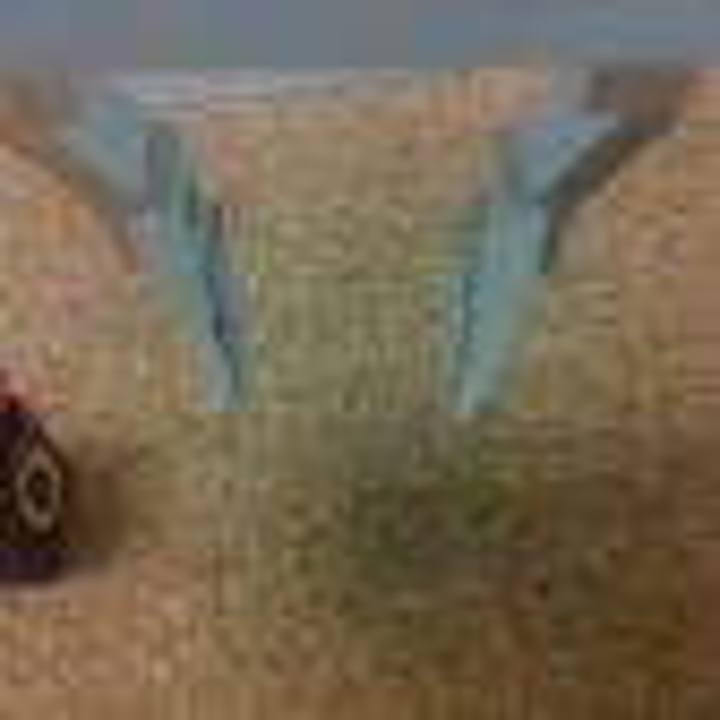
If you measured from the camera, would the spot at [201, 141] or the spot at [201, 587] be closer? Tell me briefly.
Going with the spot at [201, 587].
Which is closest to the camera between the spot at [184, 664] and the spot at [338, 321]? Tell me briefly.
Pretty sure it's the spot at [184, 664].
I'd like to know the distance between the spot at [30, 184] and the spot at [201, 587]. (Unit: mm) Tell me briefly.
The distance is about 175mm.
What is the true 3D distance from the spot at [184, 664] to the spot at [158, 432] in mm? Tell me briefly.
I'd say 68mm.
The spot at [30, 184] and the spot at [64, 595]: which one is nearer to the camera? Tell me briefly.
The closer one is the spot at [64, 595].
